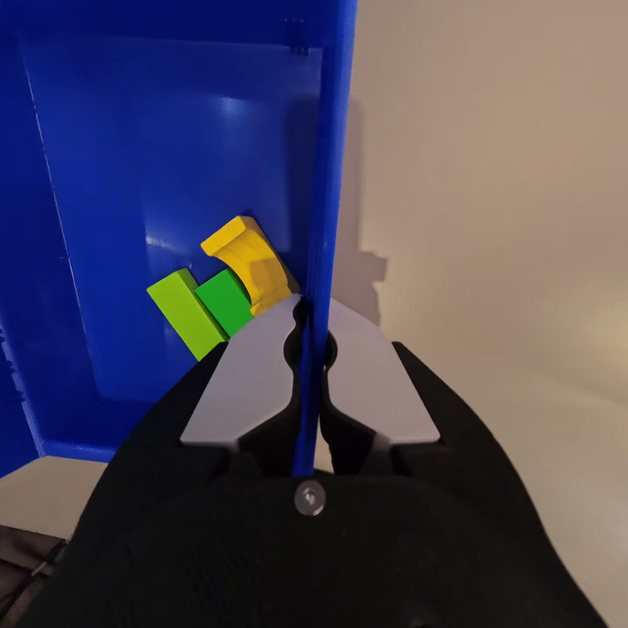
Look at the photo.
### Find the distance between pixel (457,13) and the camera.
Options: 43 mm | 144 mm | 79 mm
144 mm

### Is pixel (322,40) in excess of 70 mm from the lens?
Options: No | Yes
Yes

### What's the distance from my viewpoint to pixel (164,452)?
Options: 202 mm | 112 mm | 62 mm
62 mm

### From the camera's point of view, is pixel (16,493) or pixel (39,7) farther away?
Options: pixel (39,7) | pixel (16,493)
pixel (16,493)

